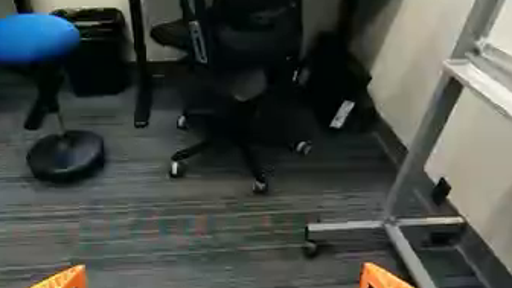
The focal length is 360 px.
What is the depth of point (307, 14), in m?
2.019
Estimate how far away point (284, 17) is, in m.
1.258
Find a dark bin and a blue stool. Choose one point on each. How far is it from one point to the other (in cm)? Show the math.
Dark bin: pixel (98, 70), depth ≈ 199.8 cm
Blue stool: pixel (29, 46), depth ≈ 112.8 cm
Difference in the image plane ≈ 22.6 cm
Depth difference = 199.8 − 112.8 = 87.0 cm
Distance = √(difference in the image plane² + depth difference²) = √(22.6² + 87.0²) = 89.9 cm
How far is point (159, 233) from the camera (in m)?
1.307
